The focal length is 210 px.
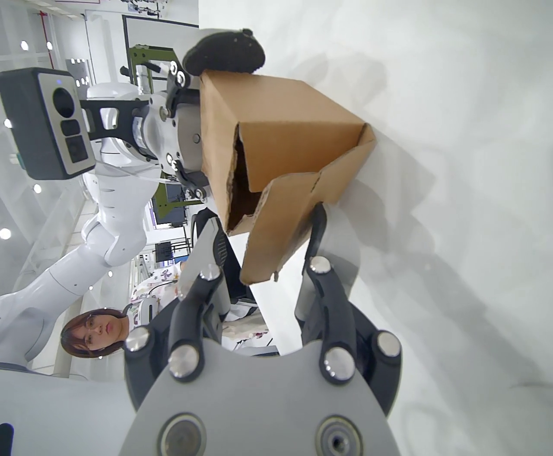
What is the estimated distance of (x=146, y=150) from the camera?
203mm

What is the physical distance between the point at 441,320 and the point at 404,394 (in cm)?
6.9

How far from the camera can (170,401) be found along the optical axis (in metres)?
0.05

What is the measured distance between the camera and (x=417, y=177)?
0.332ft

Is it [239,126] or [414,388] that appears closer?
[239,126]

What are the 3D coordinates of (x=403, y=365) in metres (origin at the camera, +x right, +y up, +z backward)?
(0.084, -0.096, -0.123)

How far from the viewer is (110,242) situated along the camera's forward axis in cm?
39.4

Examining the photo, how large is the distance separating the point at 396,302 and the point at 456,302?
0.04m

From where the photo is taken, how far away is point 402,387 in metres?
0.12

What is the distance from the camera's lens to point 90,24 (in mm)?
3820

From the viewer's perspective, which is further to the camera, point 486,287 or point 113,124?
point 113,124

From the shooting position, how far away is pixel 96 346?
0.73 m

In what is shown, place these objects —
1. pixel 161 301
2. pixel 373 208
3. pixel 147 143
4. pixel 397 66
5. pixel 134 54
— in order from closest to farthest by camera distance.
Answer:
1. pixel 397 66
2. pixel 373 208
3. pixel 147 143
4. pixel 134 54
5. pixel 161 301

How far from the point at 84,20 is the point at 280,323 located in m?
6.86

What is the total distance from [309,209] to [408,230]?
55 mm

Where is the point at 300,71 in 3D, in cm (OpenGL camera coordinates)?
(2.4, 12.2, -16.9)

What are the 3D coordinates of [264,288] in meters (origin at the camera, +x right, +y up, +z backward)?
(-0.014, -0.124, -0.352)

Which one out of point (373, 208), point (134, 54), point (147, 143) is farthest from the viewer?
point (134, 54)

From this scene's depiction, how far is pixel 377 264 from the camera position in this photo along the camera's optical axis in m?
0.13

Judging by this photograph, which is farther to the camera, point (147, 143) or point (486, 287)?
point (147, 143)

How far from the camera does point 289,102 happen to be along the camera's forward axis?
0.11 m

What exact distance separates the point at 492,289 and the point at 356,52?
0.14 metres

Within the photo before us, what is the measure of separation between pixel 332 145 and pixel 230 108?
0.06m
